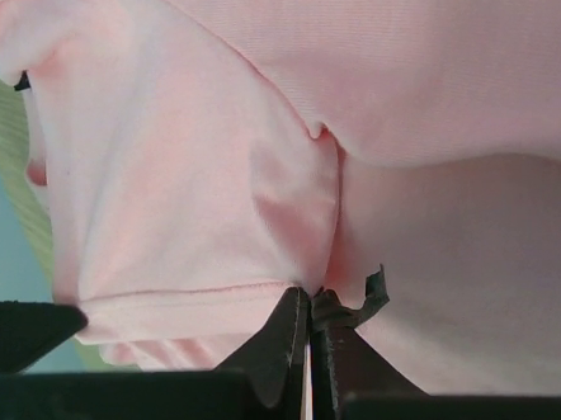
Distance from pixel (69, 18) to pixel (524, 265)? Give it in millimeters.
180
Say whether pixel (406, 289) is located less than 70 mm from the camera that shot this.
Nope
camera to pixel (270, 273) longer than camera to pixel (523, 392)?
Yep
Taking depth into account, what's the distance between pixel (406, 289) and pixel (281, 229)? Give it in millimeters.
43
How much distance separates the camera from pixel (281, 229)? Give it in millimeters.
156
Depth reading at pixel (69, 18)? Give it in millimeters.
195
